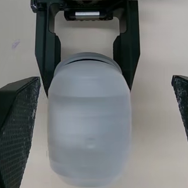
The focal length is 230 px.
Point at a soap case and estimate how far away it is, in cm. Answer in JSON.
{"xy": [89, 131], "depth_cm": 11.0}
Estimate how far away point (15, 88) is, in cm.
8.0
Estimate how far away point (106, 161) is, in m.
0.111
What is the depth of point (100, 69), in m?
0.123
